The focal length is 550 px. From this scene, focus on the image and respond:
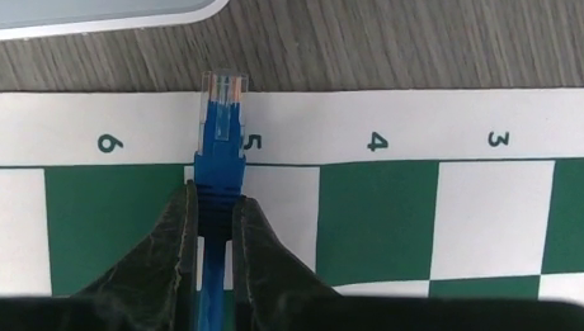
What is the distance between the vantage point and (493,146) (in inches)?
6.62

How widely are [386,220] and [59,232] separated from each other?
0.093m

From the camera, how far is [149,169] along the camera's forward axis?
0.145 meters

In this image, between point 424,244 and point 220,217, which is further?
point 424,244

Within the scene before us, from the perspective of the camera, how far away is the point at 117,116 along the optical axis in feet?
0.459

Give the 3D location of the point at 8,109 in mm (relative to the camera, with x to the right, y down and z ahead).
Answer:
(-73, -14, 133)

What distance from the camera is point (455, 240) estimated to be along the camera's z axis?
172mm

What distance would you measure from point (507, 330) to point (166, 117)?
12.0 centimetres

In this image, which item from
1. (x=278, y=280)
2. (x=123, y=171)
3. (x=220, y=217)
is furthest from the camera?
(x=123, y=171)

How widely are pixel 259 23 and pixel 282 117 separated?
2.6 cm

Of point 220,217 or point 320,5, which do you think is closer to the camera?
point 220,217

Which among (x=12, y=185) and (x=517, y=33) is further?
(x=517, y=33)

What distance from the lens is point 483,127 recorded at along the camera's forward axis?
0.545 ft

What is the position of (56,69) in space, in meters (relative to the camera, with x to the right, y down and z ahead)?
(-0.061, -0.025, 0.134)

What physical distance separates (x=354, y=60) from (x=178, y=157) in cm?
5.5

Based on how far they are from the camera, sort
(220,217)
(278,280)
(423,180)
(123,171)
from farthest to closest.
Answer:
(423,180)
(123,171)
(220,217)
(278,280)

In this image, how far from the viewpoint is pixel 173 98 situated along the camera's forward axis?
0.142m

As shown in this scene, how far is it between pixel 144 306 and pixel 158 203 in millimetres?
76

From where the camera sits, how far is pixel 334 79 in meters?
0.153

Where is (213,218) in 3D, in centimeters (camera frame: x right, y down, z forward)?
(-1.8, 1.2, 12.1)

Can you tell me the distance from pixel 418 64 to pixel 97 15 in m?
0.088

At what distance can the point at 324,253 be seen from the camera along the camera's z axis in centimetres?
16.3

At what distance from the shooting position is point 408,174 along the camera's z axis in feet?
0.536
